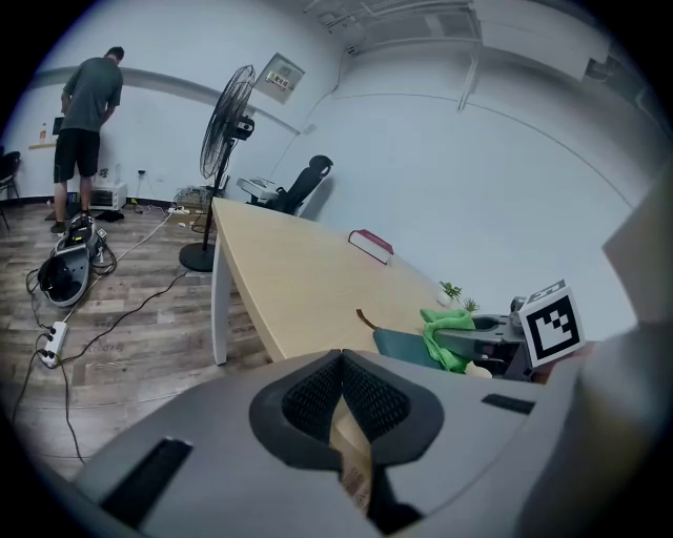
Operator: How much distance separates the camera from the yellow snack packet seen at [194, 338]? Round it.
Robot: Yellow snack packet not found
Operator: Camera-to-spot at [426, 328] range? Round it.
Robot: 0.22 metres
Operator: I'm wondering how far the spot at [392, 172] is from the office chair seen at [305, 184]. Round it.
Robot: 0.72 metres
